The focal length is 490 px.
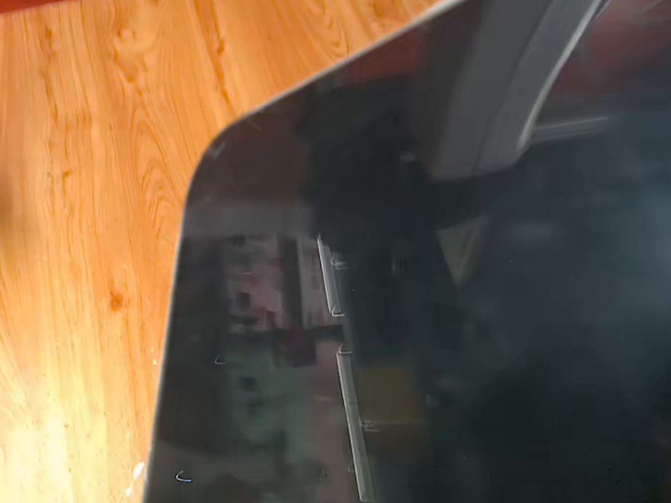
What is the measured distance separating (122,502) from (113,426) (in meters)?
0.050

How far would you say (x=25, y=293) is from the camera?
0.344 meters

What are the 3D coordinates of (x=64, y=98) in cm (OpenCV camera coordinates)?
(-26.4, -14.3, 43.8)

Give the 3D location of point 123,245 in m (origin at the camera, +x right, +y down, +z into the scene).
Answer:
(-0.178, -0.006, 0.382)

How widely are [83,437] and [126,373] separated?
53 millimetres

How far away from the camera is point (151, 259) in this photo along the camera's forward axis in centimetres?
38.1

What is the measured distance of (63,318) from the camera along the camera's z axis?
0.342 meters

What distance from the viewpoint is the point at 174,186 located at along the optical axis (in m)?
0.417

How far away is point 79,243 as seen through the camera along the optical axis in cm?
37.4

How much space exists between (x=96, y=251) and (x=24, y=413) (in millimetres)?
136

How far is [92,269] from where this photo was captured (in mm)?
366

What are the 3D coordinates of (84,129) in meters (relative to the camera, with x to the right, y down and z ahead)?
(-0.237, -0.111, 0.427)

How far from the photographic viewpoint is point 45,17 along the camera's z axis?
481 millimetres

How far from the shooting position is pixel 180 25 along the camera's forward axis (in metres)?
0.505

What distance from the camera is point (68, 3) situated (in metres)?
0.495

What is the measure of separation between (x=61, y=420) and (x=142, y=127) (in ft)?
0.860
